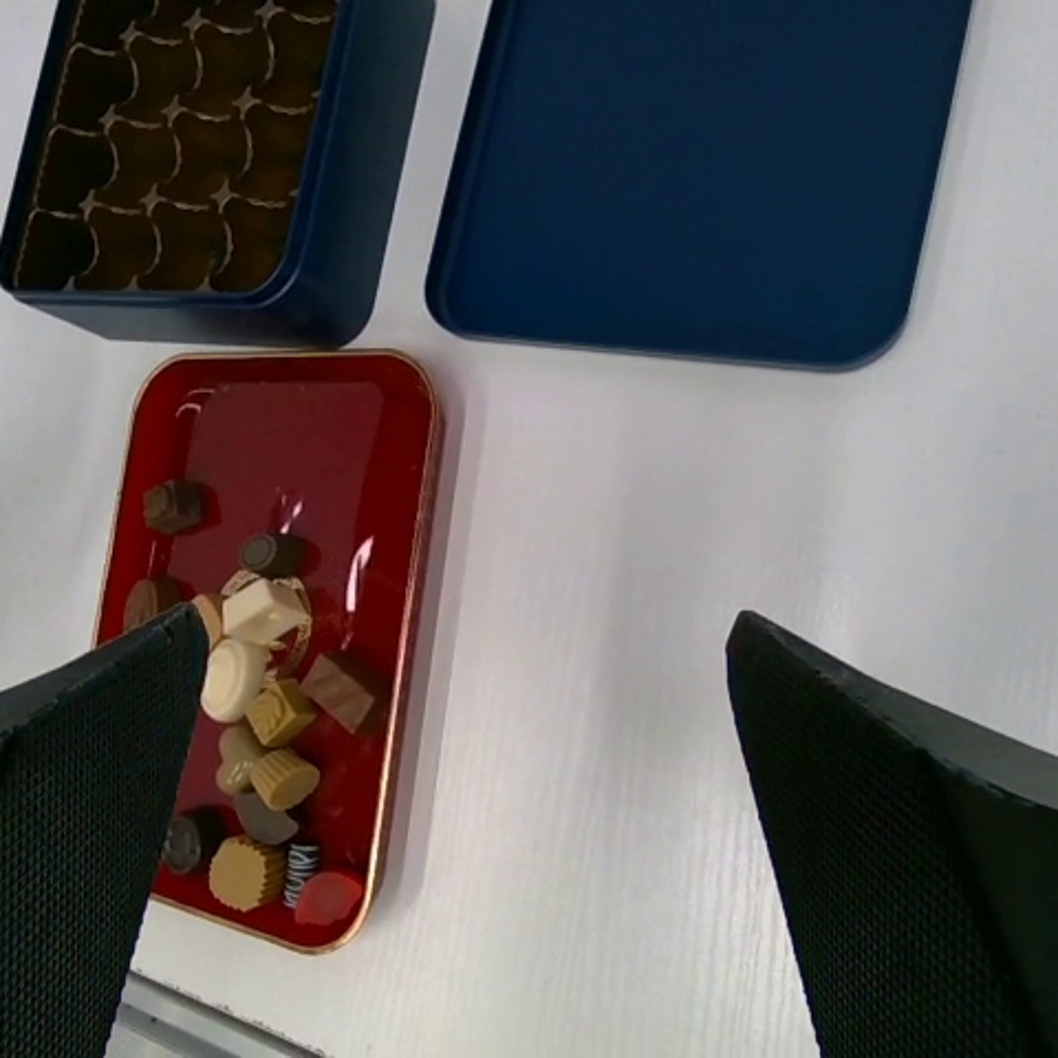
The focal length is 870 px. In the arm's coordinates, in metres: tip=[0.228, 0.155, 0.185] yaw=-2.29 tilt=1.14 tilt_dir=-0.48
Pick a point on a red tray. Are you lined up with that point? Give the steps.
Red tray: at (316, 446)
Spot straight below the gripper: (694, 669)
Error right in the image: about -0.161 m
Error up in the image: about 0.099 m
Image right, in the arm's axes = (cos(yaw), sin(yaw)) = (cos(-2.29), sin(-2.29)) = (-0.659, -0.752)
Image up, in the arm's axes = (-sin(yaw), cos(yaw)) = (0.752, -0.659)
Move = error right * image right + error up * image up = -0.161 * (-0.659, -0.752) + 0.099 * (0.752, -0.659) = (0.181, 0.056) m
Target = tip + move = (0.228, 0.155) + (0.181, 0.056) = (0.409, 0.211) m
Length of the move = sqrt(0.181^2 + 0.056^2) = 0.189 m
Lined up (within 0.02 m)? 0.189 >= 0.02, so no
